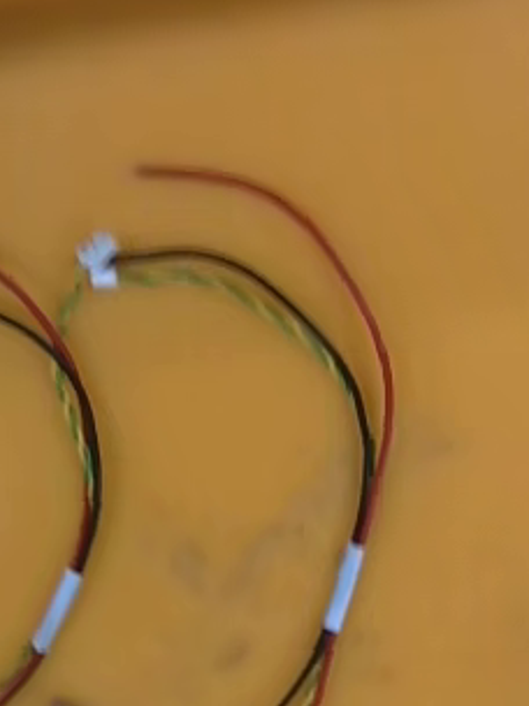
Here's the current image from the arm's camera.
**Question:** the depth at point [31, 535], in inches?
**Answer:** 8.8

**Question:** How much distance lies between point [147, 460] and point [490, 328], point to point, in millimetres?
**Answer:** 86

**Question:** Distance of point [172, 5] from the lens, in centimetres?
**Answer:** 20.3

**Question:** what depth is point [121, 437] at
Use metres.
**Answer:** 0.219

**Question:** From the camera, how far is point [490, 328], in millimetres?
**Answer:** 212

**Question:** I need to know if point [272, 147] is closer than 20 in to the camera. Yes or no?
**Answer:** yes

